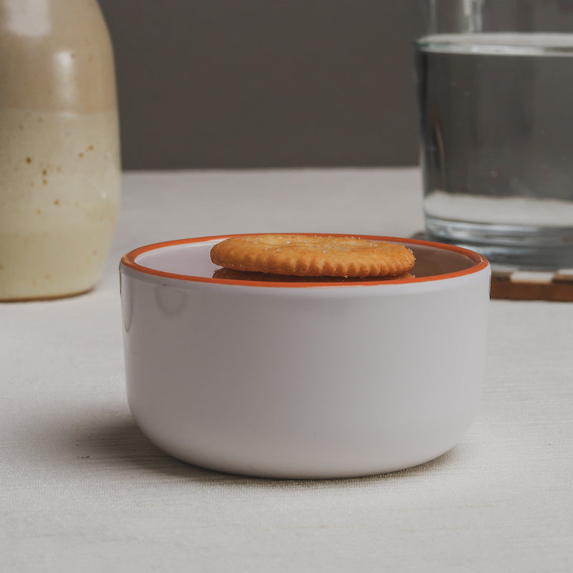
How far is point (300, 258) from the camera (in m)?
0.520
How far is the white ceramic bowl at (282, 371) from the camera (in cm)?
51.0
